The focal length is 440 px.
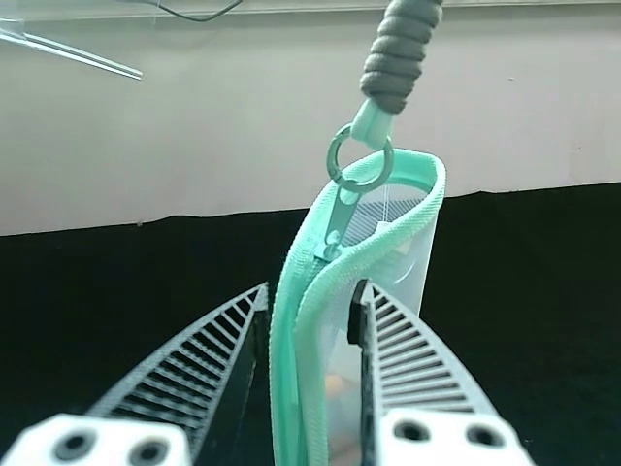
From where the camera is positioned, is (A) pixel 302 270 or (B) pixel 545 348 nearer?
(A) pixel 302 270

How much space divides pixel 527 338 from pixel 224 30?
0.399m

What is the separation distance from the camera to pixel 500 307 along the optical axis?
416 mm

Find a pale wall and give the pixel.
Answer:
(195, 116)

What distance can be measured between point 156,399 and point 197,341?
0.020 m

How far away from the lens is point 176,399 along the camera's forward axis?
0.091 metres

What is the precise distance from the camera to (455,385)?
9.1cm

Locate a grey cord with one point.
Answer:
(401, 44)

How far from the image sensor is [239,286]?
0.434m

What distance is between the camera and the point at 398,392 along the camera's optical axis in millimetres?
89

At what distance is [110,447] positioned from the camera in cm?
7.3

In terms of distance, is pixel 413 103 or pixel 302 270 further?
pixel 413 103

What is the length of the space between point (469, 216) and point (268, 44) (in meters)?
0.304

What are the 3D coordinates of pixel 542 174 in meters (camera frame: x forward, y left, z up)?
(0.583, -0.319, 0.070)

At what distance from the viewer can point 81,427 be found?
0.076m

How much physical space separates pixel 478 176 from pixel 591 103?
14.8 cm

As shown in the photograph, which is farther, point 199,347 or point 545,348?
point 545,348

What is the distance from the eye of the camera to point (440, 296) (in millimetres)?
421

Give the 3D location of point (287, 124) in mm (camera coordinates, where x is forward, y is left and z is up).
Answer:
(500, 14, 116)
